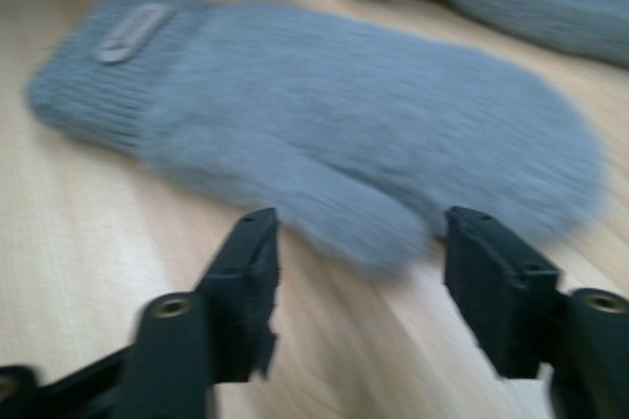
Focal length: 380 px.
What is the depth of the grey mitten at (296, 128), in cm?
14.6
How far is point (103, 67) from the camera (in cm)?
15.2
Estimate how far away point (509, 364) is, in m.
0.073
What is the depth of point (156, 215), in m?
0.149
